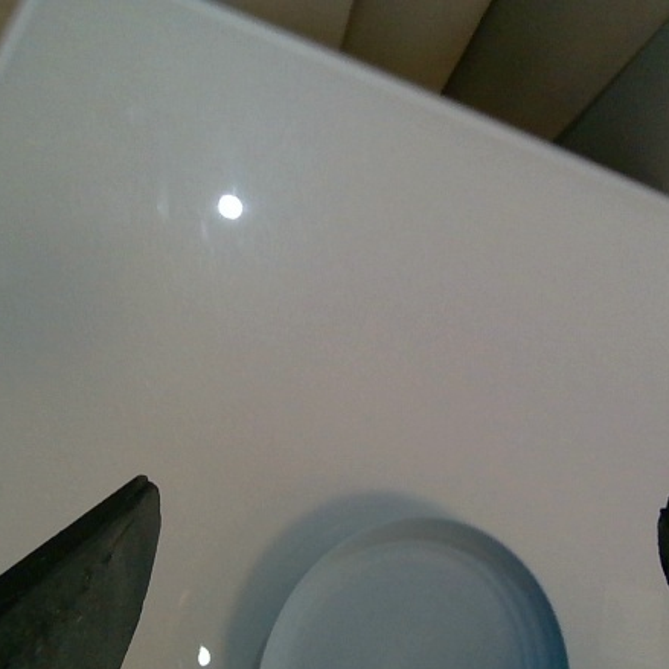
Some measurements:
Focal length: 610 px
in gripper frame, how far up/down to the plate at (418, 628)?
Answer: down: 25.2 centimetres
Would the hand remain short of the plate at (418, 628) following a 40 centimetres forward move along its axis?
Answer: no
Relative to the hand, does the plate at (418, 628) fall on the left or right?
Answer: right
